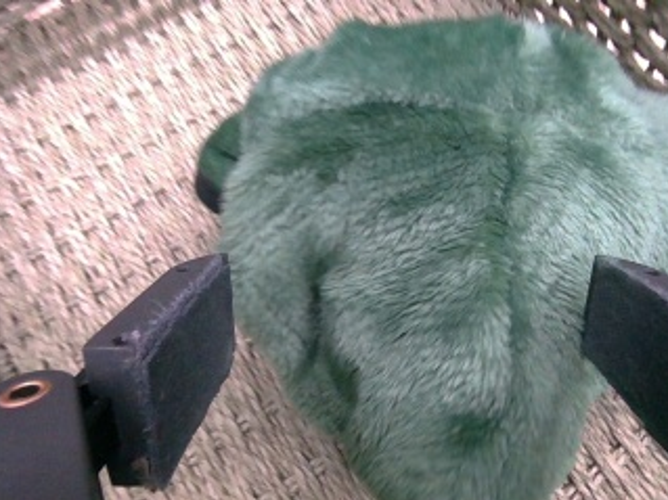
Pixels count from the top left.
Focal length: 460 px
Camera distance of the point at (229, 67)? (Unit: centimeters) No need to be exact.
~21 cm.
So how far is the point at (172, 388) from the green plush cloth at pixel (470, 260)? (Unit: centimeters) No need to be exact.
~7 cm.
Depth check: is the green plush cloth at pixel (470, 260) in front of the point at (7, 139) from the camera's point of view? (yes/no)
Yes.
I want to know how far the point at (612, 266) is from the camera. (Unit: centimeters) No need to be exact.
~8 cm.
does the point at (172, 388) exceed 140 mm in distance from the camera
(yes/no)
No.
